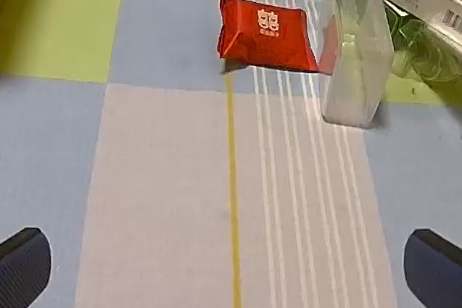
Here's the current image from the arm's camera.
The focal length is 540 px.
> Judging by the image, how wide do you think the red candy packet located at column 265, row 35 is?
About 37 millimeters
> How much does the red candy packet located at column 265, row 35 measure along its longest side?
About 55 millimeters
